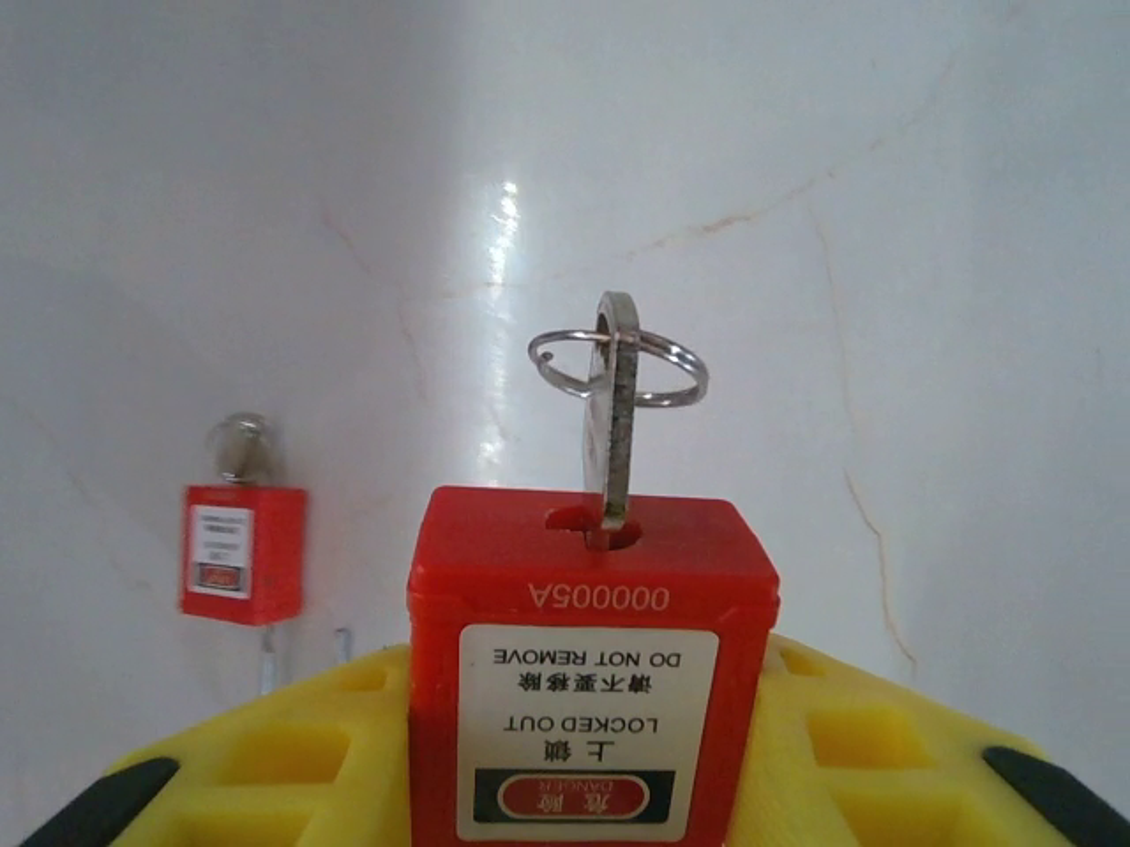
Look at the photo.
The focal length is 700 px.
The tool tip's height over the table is 11 centimeters.
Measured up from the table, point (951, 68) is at 0 centimeters.
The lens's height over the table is 19 centimeters.
